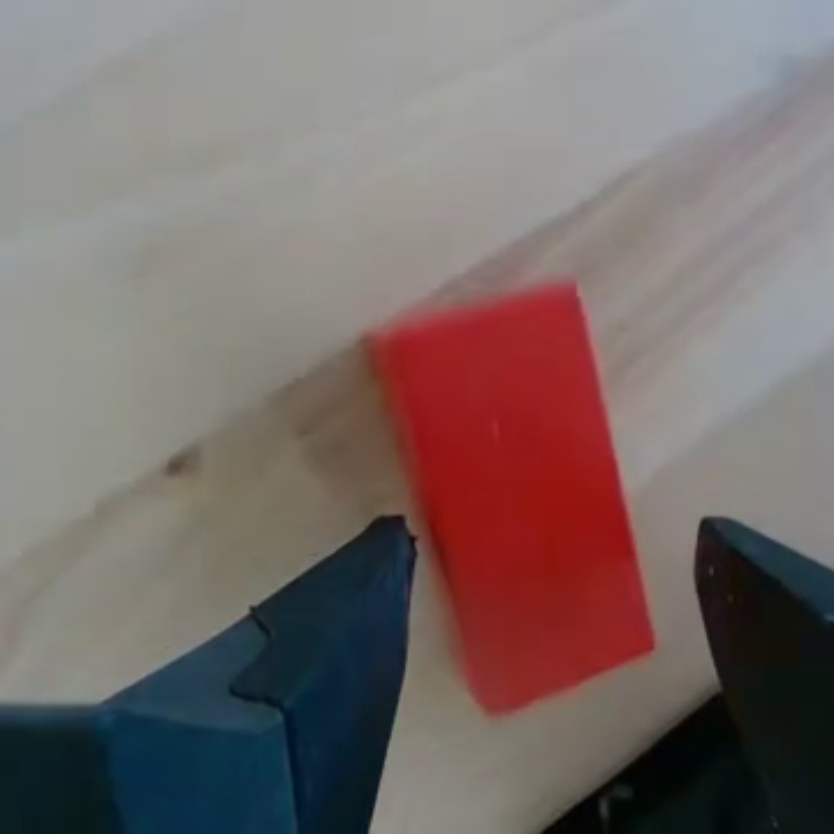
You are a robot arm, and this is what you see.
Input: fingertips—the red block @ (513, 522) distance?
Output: The red block @ (513, 522) is 0.3 in away.
